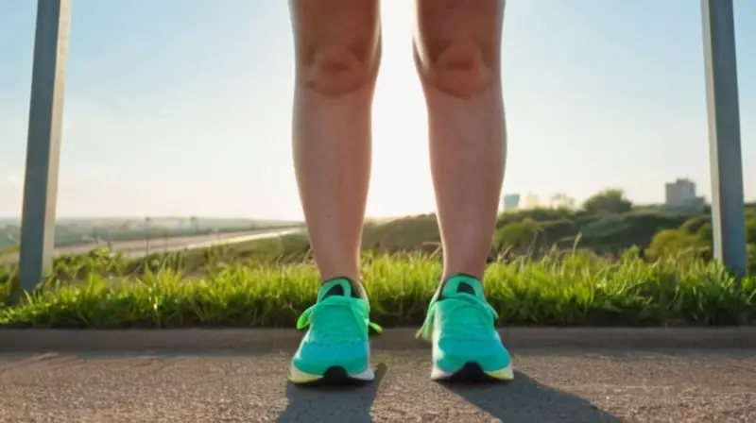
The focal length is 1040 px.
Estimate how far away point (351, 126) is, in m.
1.37
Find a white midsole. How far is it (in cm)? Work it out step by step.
Location: (313, 378)
Opposite edges: (289, 376), (374, 375)
Apparent span = √((374 - 289)² + (376 - 375)²) = 85 px
Physical span ≈ 10.0 cm
Depth = focal length × physical span / apparent span = 1040 × 10.0 / 85 = 122.4 cm
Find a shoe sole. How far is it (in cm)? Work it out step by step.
Location: (331, 377)
Opposite edges: (289, 378), (374, 377)
Apparent span = √((374 - 289)² + (378 - 377)²) = 85 px
Physical span ≈ 9.8 cm
Depth = focal length × physical span / apparent span = 1040 × 9.8 / 85 = 119.9 cm
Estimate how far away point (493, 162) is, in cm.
133.5
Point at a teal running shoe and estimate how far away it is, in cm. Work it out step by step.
Location: (465, 334)
Opposite edges: (447, 279), (481, 381)
Apparent span = √((481 - 447)² + (381 - 279)²) = 108 px
Physical span ≈ 12.8 cm
Depth = focal length × physical span / apparent span = 1040 × 12.8 / 108 = 123.3 cm
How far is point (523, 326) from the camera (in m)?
1.69
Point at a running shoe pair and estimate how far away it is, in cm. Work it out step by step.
Location: (440, 328)
Opposite edges: (302, 339), (497, 333)
Apparent span = √((497 - 302)² + (339 - 333)²) = 195 px
Physical span ≈ 23.1 cm
Depth = focal length × physical span / apparent span = 1040 × 23.1 / 195 = 123.2 cm
